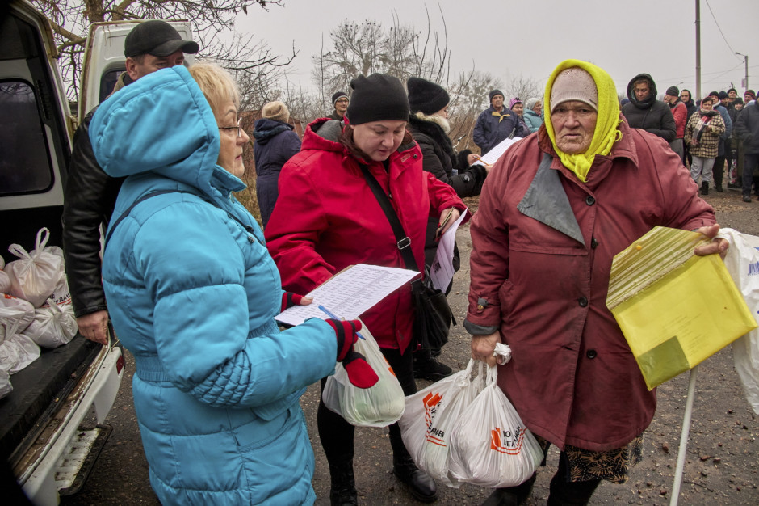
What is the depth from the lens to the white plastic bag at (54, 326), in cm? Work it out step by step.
Opposite edges: (24, 331), (77, 331)
Real size across the view ≈ 31.9 cm
Size in the image = 77 - 24 = 53 px
Focal length ≈ 520 px
Depth = focal length × real size / size in the image = 520 × 31.9 / 53 = 313.0 cm
